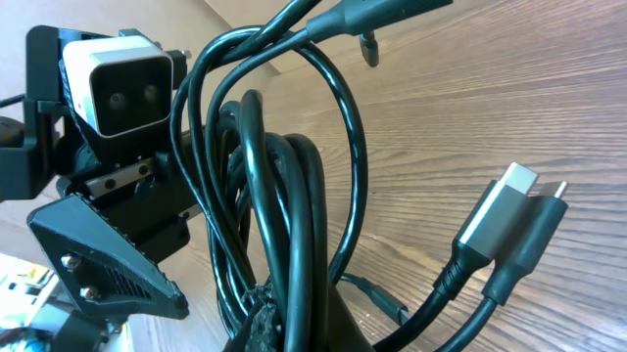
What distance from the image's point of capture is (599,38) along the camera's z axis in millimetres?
311

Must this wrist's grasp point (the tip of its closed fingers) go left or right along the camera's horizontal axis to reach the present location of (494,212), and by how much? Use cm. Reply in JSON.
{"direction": "right", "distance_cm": 5.1}

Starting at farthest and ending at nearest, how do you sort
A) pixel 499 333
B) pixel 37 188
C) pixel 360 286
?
pixel 360 286 > pixel 499 333 > pixel 37 188

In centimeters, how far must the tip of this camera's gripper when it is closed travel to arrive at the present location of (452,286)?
4.1

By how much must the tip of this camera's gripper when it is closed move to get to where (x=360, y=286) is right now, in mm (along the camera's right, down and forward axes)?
(56, 93, 266)

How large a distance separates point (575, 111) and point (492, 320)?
8.06 inches

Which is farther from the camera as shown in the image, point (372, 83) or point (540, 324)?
point (372, 83)

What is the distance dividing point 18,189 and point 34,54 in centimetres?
8.9

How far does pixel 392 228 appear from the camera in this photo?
14.72 inches

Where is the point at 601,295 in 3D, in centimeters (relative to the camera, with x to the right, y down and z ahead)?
(20.0, 8.4, 21.8)

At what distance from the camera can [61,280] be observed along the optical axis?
15.4cm

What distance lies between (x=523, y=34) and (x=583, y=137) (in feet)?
0.566

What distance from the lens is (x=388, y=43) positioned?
0.599 m

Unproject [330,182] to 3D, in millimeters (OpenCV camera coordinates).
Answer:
(32, 13, 508)

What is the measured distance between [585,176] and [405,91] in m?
0.275

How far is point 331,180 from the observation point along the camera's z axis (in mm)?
507

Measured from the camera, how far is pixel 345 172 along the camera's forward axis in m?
0.492

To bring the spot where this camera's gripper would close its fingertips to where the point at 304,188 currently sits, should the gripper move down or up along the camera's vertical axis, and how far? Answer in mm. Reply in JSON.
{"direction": "up", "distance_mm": 31}

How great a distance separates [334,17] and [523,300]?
0.267 m

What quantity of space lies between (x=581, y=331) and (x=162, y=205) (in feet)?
0.963

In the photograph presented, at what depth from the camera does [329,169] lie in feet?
1.731

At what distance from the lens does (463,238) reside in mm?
89

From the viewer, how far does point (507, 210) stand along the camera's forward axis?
8.7cm

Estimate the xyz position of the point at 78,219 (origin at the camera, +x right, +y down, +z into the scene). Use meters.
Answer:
(-0.105, 0.020, 0.142)

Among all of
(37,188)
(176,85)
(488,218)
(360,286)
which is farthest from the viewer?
(360,286)

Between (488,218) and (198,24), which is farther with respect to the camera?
(198,24)

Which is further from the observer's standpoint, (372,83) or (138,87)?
(372,83)
